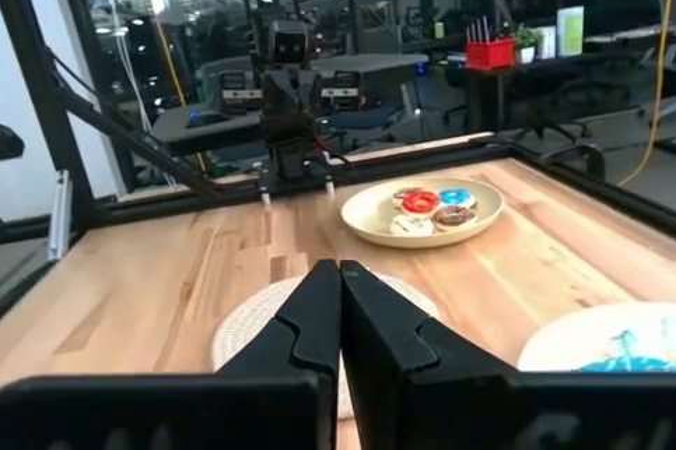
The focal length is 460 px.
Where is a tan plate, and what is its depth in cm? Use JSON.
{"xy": [367, 211], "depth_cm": 61.0}
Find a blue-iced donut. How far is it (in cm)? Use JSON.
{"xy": [454, 197], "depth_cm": 59.7}
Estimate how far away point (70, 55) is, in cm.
314.3
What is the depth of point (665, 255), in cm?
42.8
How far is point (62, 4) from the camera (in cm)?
308.3
